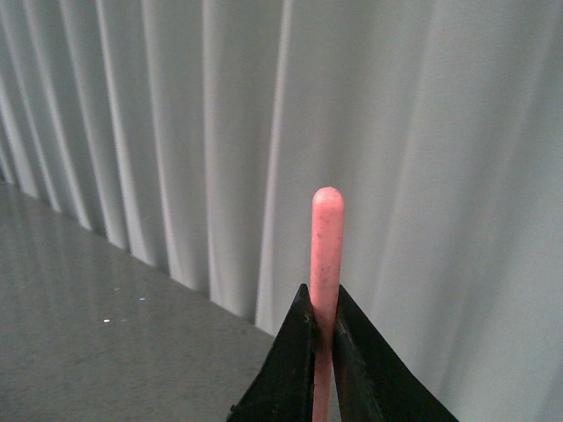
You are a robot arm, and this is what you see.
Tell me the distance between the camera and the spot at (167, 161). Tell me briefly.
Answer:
It's roughly 641 millimeters from the lens.
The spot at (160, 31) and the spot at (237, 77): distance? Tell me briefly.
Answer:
Estimated: 164 millimeters.
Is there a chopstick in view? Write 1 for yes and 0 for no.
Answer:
1
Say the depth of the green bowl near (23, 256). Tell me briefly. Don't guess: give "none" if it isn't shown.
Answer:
none
